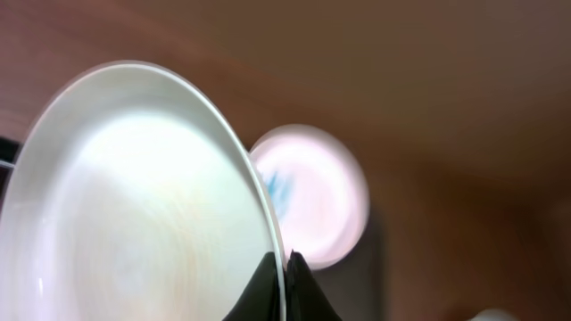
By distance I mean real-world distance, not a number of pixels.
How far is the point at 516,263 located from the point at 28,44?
0.793 metres

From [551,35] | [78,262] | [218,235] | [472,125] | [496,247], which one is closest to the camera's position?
[218,235]

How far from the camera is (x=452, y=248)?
0.453m

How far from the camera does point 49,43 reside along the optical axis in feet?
1.190

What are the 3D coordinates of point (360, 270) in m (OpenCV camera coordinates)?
(0.101, 0.143, 0.372)

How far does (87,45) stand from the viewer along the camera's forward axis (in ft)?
1.253

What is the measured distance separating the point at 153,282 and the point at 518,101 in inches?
24.51

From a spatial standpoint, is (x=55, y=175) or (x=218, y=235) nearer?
(x=218, y=235)

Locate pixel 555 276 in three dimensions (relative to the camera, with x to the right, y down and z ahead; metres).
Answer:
(0.484, 0.209, 0.511)

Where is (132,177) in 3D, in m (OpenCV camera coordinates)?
(-0.071, 0.009, 0.136)

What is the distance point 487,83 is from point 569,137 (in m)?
0.234

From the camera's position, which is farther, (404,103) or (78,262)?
(404,103)

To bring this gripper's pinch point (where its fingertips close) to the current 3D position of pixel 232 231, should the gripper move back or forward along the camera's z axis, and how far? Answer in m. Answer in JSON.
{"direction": "forward", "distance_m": 0.023}

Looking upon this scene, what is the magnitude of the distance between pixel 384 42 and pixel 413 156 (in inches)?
8.23

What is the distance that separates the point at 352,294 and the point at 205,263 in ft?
0.935

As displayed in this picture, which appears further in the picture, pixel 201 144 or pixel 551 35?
pixel 551 35

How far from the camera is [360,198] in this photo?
1.362 ft

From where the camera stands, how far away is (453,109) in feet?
1.763

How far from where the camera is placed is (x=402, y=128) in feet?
1.823

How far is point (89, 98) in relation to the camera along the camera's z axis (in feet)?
0.439

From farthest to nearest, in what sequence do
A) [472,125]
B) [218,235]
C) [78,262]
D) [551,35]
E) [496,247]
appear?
[472,125] > [496,247] > [551,35] > [78,262] > [218,235]

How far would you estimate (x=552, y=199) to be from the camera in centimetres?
63.4

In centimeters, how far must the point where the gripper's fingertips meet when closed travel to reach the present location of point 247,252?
2.4

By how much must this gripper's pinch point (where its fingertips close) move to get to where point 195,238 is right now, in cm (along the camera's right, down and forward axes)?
(-3.7, -0.1, 3.0)

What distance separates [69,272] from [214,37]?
424mm

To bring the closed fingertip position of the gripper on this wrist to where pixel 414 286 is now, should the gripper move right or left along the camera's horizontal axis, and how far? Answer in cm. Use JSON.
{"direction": "right", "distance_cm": 17.9}

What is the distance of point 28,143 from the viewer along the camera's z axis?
143 mm
